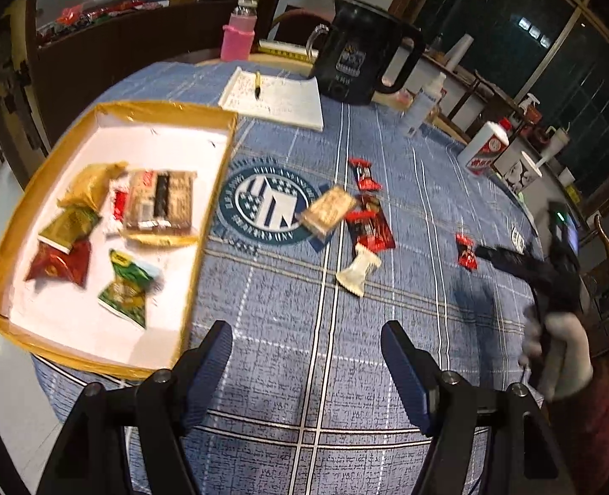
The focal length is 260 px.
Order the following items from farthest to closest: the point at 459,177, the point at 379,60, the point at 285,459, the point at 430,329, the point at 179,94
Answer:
the point at 459,177
the point at 379,60
the point at 179,94
the point at 430,329
the point at 285,459

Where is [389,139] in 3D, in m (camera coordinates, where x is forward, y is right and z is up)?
(0.465, 0.167, 0.215)

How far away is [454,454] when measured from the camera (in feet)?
0.133

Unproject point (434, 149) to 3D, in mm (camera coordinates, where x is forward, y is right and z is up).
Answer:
(530, 308, 237)

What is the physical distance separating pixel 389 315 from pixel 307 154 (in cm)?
24.0

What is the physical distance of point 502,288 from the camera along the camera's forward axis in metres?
0.356

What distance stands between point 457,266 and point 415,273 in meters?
0.097

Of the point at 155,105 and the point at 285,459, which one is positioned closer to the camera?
the point at 285,459

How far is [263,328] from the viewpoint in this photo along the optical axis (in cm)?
21.3

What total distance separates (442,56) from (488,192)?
46.07 inches

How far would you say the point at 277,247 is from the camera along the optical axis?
25.9 centimetres

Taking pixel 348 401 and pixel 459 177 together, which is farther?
pixel 459 177

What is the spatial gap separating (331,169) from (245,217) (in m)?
0.151

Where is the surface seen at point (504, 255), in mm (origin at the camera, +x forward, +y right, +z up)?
(230, 225, -7)

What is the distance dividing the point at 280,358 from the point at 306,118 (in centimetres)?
35.8

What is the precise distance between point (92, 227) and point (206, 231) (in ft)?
0.416

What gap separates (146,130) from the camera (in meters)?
0.288

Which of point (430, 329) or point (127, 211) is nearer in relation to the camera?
point (127, 211)

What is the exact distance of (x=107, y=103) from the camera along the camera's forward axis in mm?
243

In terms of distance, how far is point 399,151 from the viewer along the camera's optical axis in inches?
17.71

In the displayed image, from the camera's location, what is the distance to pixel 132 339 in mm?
168

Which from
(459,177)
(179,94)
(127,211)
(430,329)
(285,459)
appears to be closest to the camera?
(285,459)

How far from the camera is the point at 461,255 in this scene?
34.7cm
